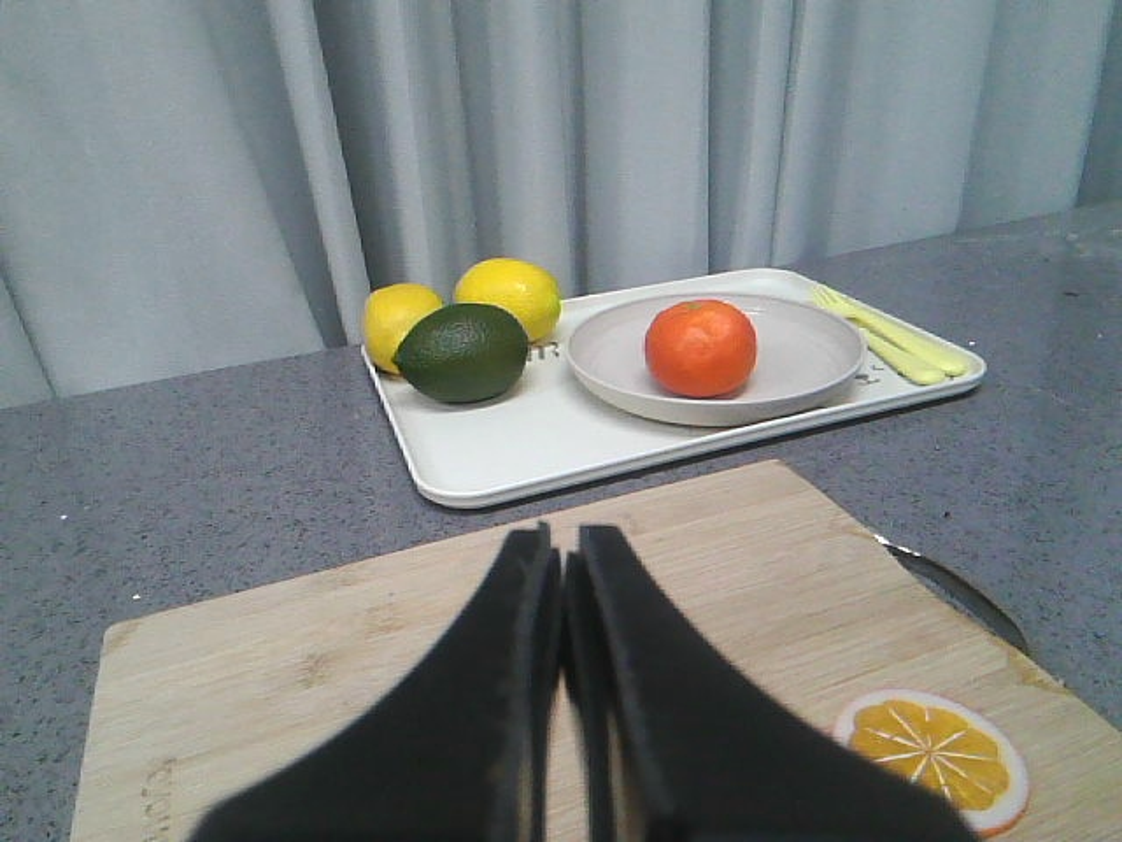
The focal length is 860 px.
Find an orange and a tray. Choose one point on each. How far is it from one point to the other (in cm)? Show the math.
Orange: at (698, 342), depth ≈ 51.9 cm
Tray: at (547, 437), depth ≈ 52.0 cm
Offset across the image ≈ 10.7 cm
Depth offset = 52.0 − 51.9 = 0.1 cm
Distance = √(offset across the image² + depth offset²) = √(10.7² + 0.1²) = 10.7 cm
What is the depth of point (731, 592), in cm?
36.3
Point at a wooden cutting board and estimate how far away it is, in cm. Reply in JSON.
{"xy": [223, 688], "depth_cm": 32.5}
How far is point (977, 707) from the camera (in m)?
0.301
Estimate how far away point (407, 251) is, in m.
0.690
